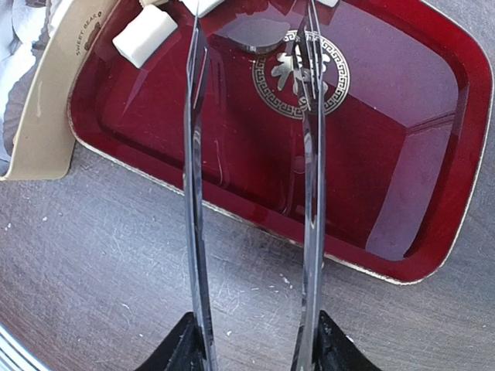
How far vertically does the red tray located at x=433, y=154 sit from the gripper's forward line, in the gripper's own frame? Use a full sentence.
Looking through the wrist camera, the vertical separation between the gripper's forward line and the red tray located at x=433, y=154 is 4.9 cm up.
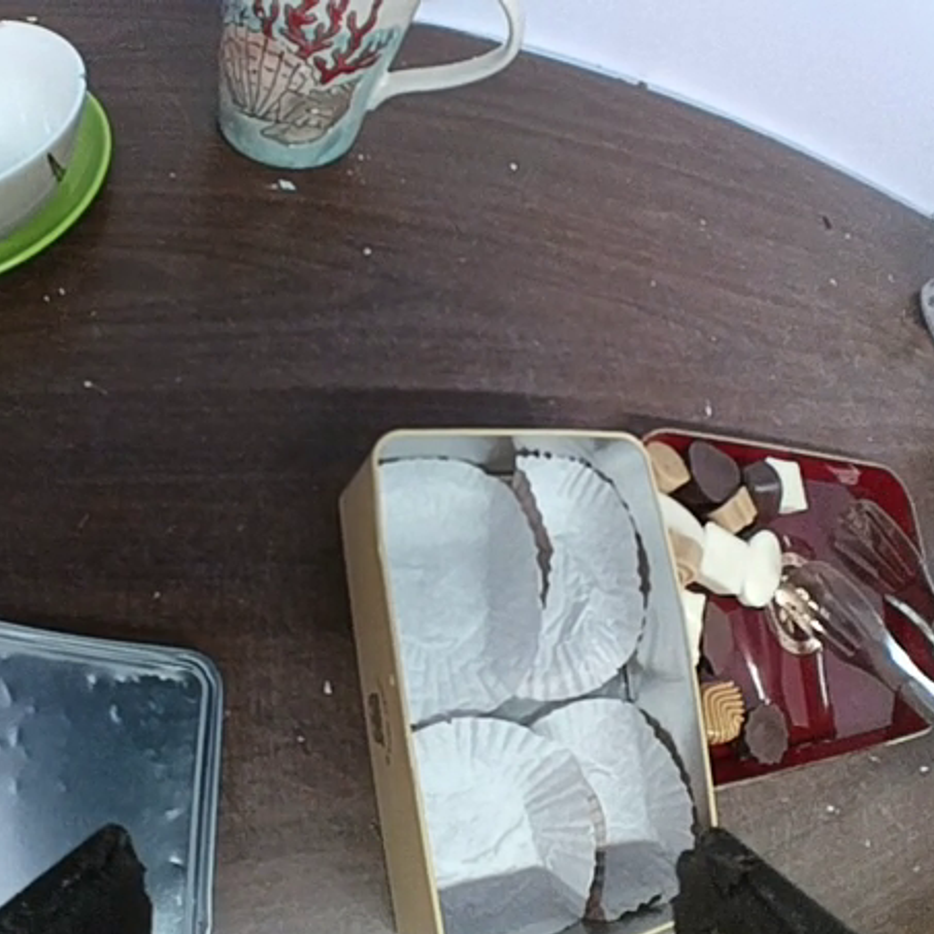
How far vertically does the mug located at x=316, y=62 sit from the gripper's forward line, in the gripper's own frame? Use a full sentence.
Looking through the wrist camera, the vertical separation between the gripper's forward line and the mug is 15.8 cm up.
